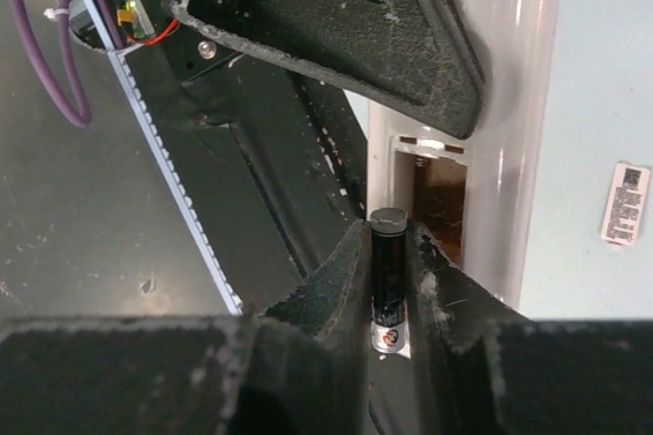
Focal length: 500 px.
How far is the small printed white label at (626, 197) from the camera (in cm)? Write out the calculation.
True size ≈ 5.6 cm
Edges: (617, 243), (633, 166)
Size in pixels = √((633 - 617)² + (243 - 166)²) = 79 px
Depth = focal length · true size / size in pixels = 500 · 5.6 / 79 = 35.4 cm
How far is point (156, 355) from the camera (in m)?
0.033
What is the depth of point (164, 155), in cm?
40.1
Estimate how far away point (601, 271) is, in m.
0.356
